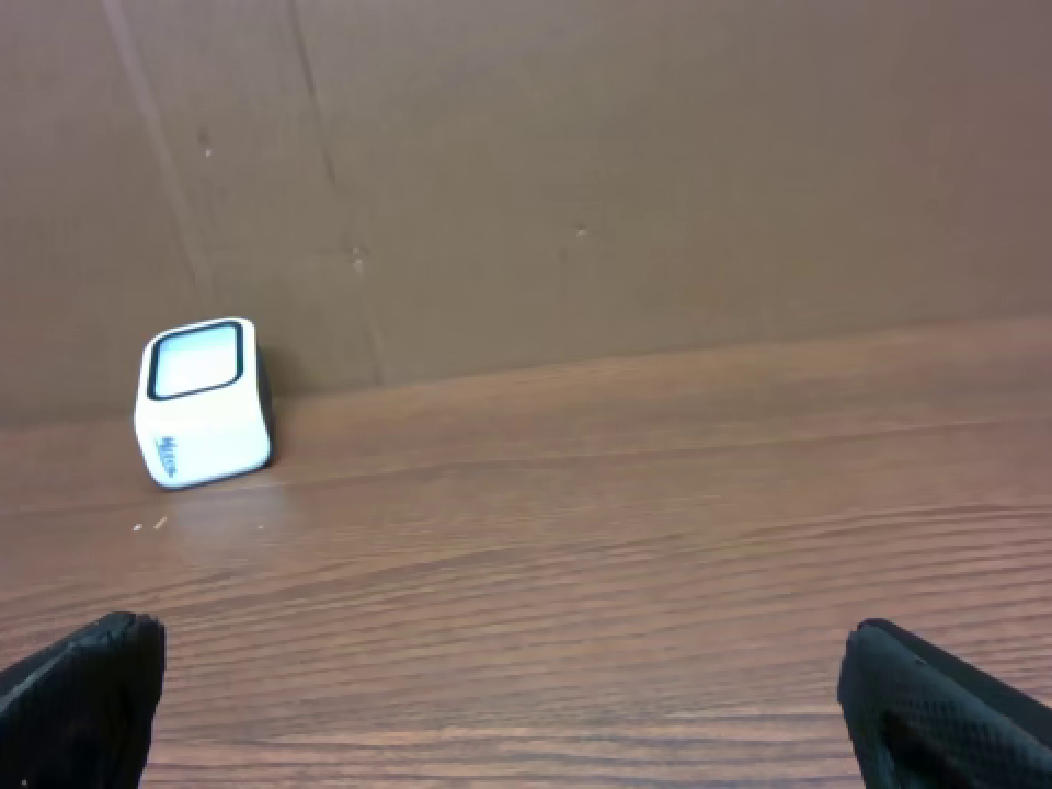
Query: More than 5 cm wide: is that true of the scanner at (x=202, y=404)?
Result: yep
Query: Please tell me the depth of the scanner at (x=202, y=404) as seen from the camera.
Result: The photo places the scanner at (x=202, y=404) at a depth of 51.6 cm.
